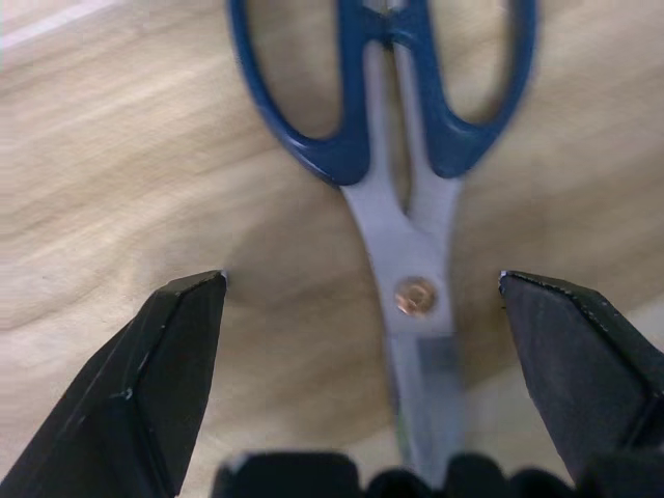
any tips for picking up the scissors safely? grab them by the handles and keep clear of the blades.
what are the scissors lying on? they're lying on a surface with a wood-grain look.
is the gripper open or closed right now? it's open
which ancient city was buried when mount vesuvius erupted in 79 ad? pompeii
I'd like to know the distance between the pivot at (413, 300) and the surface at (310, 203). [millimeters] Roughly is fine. About 35 millimetres
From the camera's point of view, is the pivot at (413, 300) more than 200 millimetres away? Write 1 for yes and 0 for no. 0
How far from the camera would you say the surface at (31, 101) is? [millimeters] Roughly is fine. About 106 millimetres
